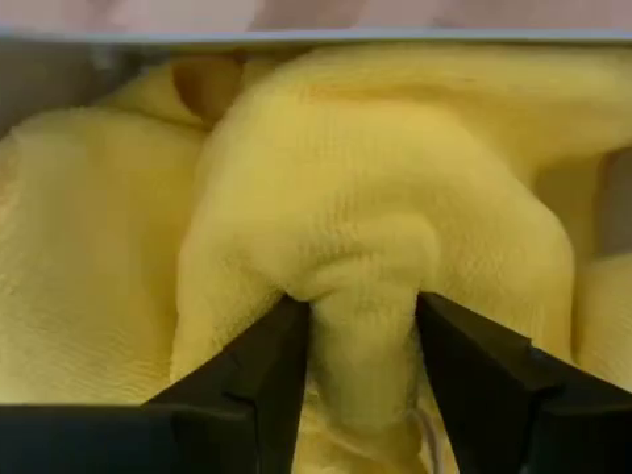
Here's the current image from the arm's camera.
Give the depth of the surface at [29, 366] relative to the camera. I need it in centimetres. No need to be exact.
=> about 10 centimetres
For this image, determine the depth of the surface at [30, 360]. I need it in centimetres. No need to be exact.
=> about 10 centimetres
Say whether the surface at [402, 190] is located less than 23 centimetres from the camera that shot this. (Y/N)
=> Y
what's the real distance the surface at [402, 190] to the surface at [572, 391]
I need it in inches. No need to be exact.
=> about 2 inches
